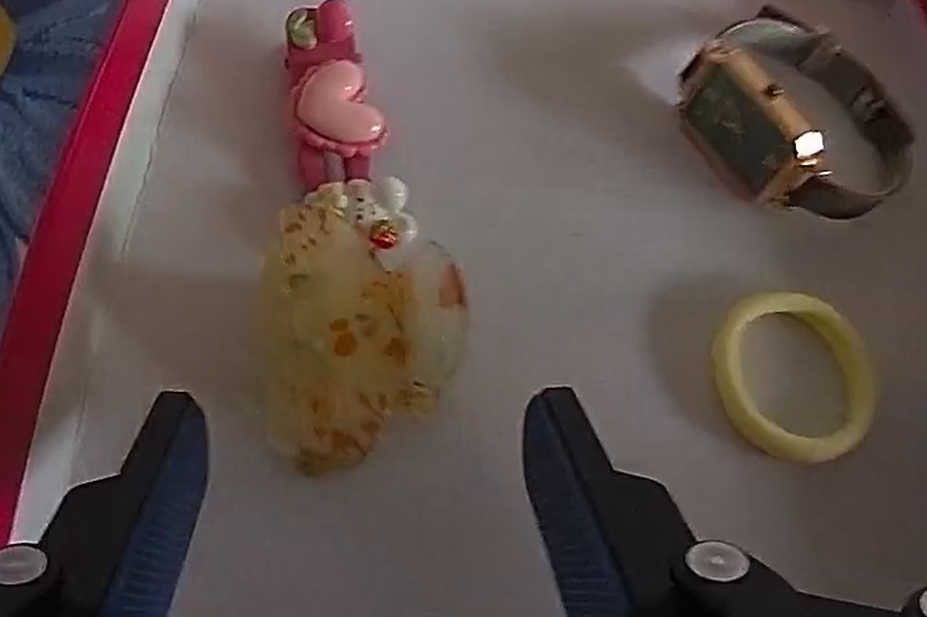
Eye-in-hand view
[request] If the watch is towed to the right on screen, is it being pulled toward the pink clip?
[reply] no
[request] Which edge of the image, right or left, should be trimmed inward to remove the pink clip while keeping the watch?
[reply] left
